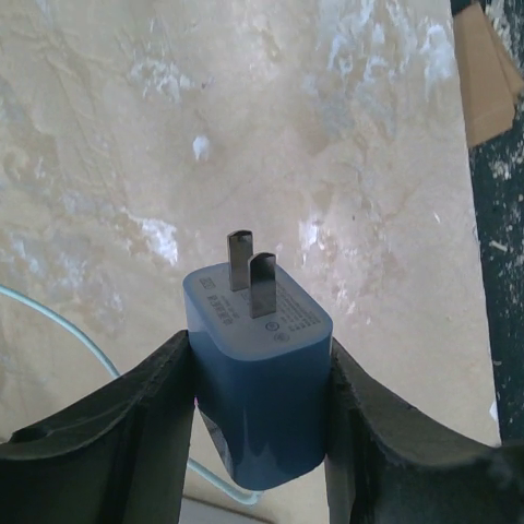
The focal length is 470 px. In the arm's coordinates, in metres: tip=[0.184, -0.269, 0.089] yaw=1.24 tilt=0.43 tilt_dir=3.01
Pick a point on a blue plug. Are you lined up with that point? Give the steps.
Blue plug: at (259, 326)
Going straight down, the gripper lands at: (259, 343)
Gap right in the image: about 0.005 m
Gap up in the image: about 0.026 m
Image right, in the arm's axes = (cos(yaw), sin(yaw)) = (cos(1.24), sin(1.24)) = (0.325, 0.946)
Image up, in the arm's axes = (-sin(yaw), cos(yaw)) = (-0.946, 0.325)
Move = gap right * image right + gap up * image up = 0.005 * (0.325, 0.946) + 0.026 * (-0.946, 0.325) = (-0.023, 0.013) m
New position = tip + move = (0.184, -0.269) + (-0.023, 0.013) = (0.161, -0.256) m
Length of the move = sqrt((-0.023)^2 + 0.013^2) = 0.026 m
Lined up (within 0.02 m)? 0.026 >= 0.02, so no
